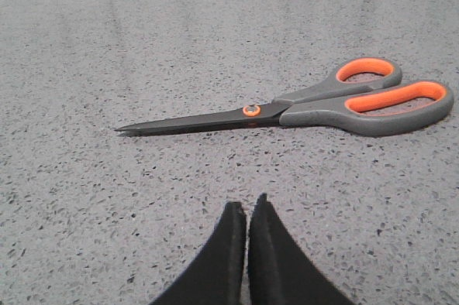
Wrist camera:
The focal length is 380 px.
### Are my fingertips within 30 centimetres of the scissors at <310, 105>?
Yep

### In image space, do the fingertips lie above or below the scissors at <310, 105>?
Below

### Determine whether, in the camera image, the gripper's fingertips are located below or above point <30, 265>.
Above

